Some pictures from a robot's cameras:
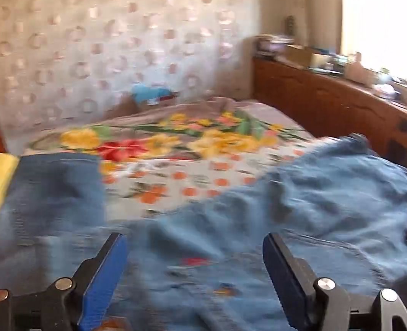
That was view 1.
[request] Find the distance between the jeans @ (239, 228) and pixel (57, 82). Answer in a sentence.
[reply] They're about 188.6 centimetres apart.
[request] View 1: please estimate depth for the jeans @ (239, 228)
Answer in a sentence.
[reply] I'd estimate 23.5 centimetres.
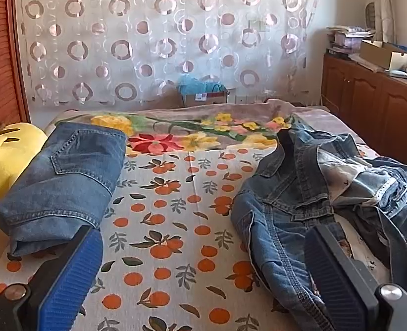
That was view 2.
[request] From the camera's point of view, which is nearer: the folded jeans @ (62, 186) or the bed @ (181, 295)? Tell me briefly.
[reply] Going with the bed.
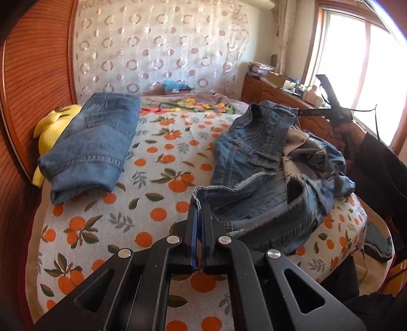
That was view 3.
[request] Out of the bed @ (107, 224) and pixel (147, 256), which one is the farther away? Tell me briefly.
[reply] The bed @ (107, 224), by depth.
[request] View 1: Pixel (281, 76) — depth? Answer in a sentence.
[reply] It's 182.7 centimetres away.
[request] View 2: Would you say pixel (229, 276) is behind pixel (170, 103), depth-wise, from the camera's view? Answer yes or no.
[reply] no
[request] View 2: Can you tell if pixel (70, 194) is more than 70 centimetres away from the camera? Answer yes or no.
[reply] no
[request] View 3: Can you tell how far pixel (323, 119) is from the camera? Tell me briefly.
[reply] 106.3 centimetres from the camera.
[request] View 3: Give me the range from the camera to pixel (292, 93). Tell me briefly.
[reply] Looks like 146.9 centimetres.
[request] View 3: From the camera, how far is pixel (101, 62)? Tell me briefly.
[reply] 126.3 centimetres, roughly.
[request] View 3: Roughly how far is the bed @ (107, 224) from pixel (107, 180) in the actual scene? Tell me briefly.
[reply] About 5.8 centimetres, straight-line.
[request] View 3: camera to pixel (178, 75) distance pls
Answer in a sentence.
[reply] Pixel (178, 75) sits about 176.0 centimetres away.
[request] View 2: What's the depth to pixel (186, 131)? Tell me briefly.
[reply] Somewhere near 133.8 centimetres.
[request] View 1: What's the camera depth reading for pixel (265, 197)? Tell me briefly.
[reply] Estimated at 28.4 centimetres.
